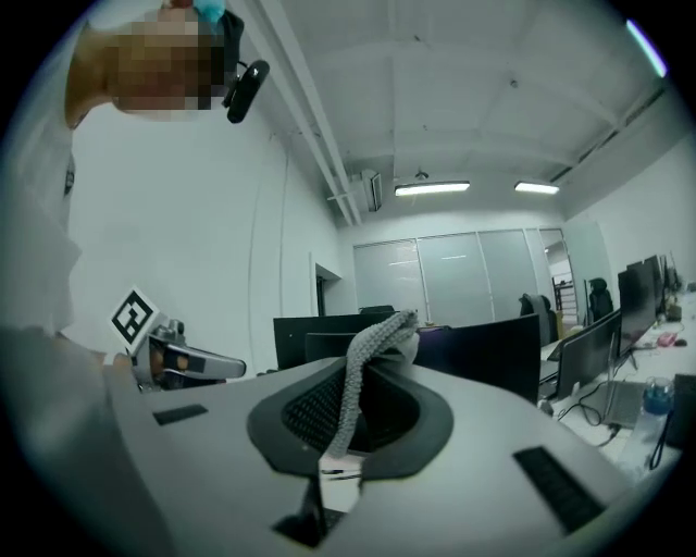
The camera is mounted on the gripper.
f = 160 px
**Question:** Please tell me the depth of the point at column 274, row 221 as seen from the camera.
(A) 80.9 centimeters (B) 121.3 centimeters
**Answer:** B

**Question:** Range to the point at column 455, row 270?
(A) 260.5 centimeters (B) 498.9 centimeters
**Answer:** A

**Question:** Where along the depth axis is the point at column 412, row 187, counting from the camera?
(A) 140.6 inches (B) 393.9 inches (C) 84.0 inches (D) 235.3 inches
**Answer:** C

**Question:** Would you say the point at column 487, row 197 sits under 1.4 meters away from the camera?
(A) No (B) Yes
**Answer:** A

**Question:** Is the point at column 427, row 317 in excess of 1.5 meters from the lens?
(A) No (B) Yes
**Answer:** B

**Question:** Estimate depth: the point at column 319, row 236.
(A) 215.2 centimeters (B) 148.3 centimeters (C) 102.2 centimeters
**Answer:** A

